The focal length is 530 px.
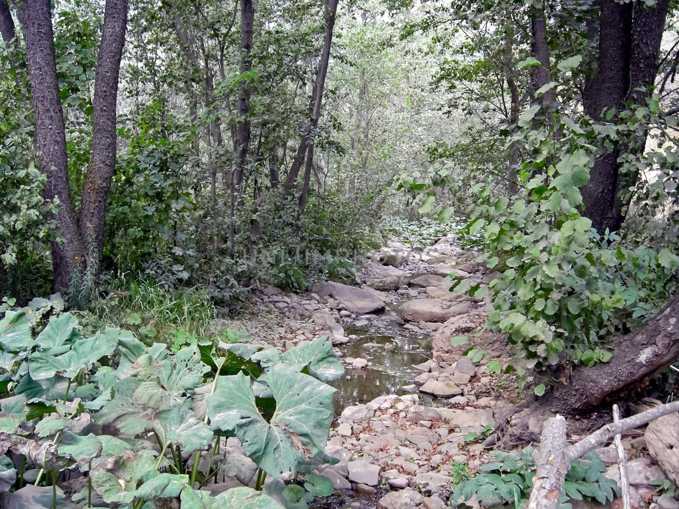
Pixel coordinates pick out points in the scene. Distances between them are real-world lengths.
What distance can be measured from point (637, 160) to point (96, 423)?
374 cm

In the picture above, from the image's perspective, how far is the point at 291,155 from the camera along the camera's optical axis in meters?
9.98

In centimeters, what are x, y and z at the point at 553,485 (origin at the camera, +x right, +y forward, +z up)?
(81, 199, -87)

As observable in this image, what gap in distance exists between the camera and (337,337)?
659 cm

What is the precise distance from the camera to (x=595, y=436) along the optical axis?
233 cm

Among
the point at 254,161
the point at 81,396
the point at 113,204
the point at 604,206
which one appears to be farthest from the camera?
the point at 254,161

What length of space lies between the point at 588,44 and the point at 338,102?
9.73m

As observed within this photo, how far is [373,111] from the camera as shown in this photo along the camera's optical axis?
16734mm

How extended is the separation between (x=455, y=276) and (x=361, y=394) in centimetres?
197

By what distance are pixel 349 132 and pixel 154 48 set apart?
872 centimetres

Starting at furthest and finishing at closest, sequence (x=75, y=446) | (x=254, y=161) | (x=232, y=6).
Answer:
(x=232, y=6) → (x=254, y=161) → (x=75, y=446)

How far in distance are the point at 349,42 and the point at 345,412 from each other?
41.7 ft

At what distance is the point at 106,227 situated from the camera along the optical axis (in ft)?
18.9

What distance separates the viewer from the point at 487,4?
17.6 ft

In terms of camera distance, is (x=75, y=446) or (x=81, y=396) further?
(x=81, y=396)

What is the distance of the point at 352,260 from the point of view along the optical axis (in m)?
10.5

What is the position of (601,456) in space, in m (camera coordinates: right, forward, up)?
(1.43, 2.88, -1.10)

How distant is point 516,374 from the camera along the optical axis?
439 cm

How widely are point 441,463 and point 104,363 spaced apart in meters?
2.47

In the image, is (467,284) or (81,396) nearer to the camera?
(81,396)

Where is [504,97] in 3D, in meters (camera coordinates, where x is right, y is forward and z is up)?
(3.80, 12.17, 3.61)

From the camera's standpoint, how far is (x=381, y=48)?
11117 mm
